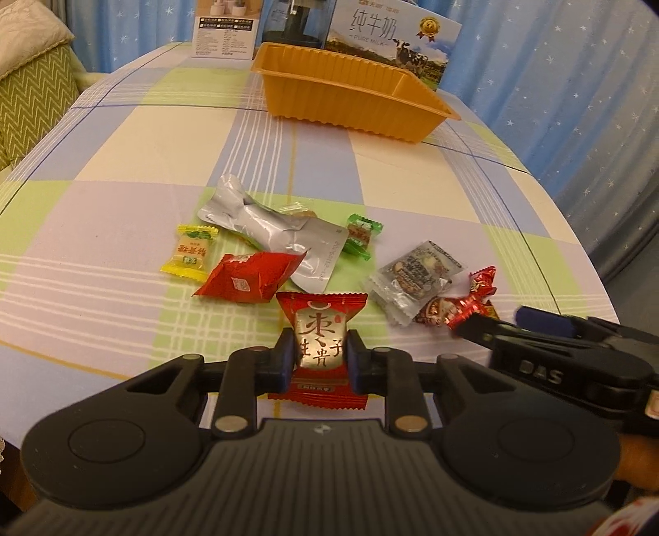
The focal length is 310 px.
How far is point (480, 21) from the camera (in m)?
0.567
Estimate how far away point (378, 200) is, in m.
0.299
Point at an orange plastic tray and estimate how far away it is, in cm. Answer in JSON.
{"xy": [312, 84], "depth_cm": 30.7}
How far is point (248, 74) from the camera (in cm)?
45.8
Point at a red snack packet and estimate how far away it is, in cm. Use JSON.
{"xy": [241, 278], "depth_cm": 17.6}
